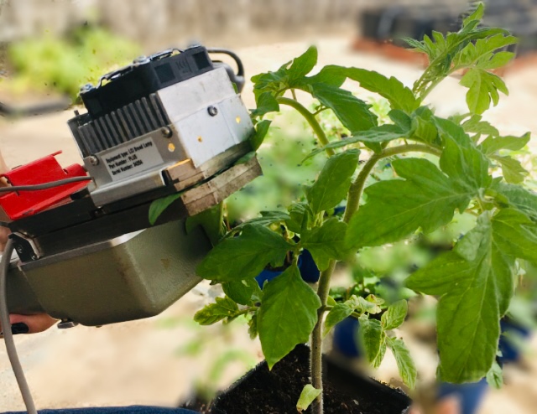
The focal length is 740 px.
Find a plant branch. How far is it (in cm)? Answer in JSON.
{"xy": [369, 168], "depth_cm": 57.6}
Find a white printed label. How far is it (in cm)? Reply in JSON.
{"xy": [132, 159], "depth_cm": 55.4}
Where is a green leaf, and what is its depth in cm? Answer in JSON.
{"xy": [468, 301], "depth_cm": 47.1}
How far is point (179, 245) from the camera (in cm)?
60.6
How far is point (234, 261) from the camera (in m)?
0.56
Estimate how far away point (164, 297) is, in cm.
58.7
